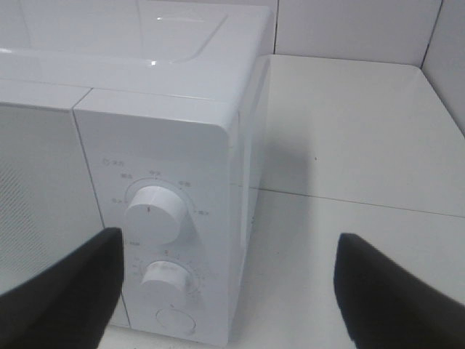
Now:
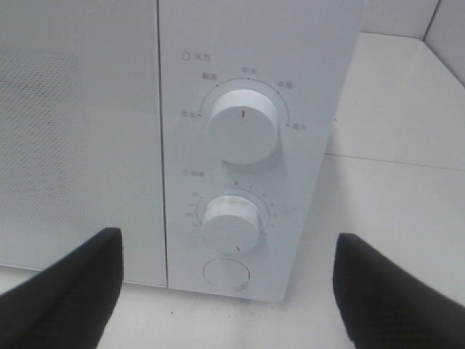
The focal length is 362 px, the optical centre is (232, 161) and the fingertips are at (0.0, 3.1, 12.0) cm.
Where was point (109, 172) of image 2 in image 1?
[70, 238]
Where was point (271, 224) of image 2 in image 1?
[202, 284]
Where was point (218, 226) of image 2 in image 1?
[151, 288]
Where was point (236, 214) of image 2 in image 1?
[164, 279]
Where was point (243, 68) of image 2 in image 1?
[150, 171]
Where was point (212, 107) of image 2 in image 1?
[132, 198]
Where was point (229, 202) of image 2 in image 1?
[160, 268]
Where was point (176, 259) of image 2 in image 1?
[133, 307]
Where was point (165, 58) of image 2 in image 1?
[91, 163]
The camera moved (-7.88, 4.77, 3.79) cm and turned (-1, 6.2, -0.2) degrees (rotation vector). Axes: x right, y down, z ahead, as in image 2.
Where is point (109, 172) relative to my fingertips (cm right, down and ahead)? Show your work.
Match in image 1: (70, 238)
Lens distortion: small
Corrected for the turn = (70, 238) rotated by (1, -6.2, 0.2) degrees = (21, 235)
Shift in x = 21 - 109 = -88 px
Pixels from centre = 21 - 232 = -211 px
Depth = (focal length * move right - pixels from centre * move ahead) / shift = (362 * (-7.88) - (-211) * 3.79) / (-88) = (-2852.56 - (-799.69)) / (-88) = -2052.87 / (-88) = 23.3 cm
Right of the camera = (x - centre x) * depth / focal length = (109 - 232) * 23.3 / 362 = -7.9 cm
Down from the camera = (y - centre y) * depth / focal length = (172 - 161) * 23.3 / 362 = 0.7 cm
Offset = (right, down, depth) - fingertips = (-7.9, 0.7, 23.3) - (0.0, 3.1, 12.0) = (-7.9, -2.4, 11.3) cm
Would closing now pinch that exact spot? no
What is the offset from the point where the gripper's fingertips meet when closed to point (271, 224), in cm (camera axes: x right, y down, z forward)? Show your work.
Match in image 1: (202, 284)
Lens distortion: small
Corrected for the turn = (202, 284) rotated by (1, -6.2, 0.2) degrees = (162, 279)
Shift in x = 162 - 271 = -109 px
Pixels from centre = 162 - 232 = -70 px
Depth = (focal length * move right - pixels from centre * move ahead) / shift = (362 * (-7.88) - (-70) * 3.79) / (-109) = (-2852.56 - (-265.3)) / (-109) = -2587.26 / (-109) = 23.7 cm
Right of the camera = (x - centre x) * depth / focal length = (271 - 232) * 23.7 / 362 = 2.6 cm
Down from the camera = (y - centre y) * depth / focal length = (224 - 161) * 23.7 / 362 = 4.1 cm
Offset = (right, down, depth) - fingertips = (2.6, 4.1, 23.7) - (0.0, 3.1, 12.0) = (2.6, 1.0, 11.7) cm
Would closing now pinch that exact spot? no
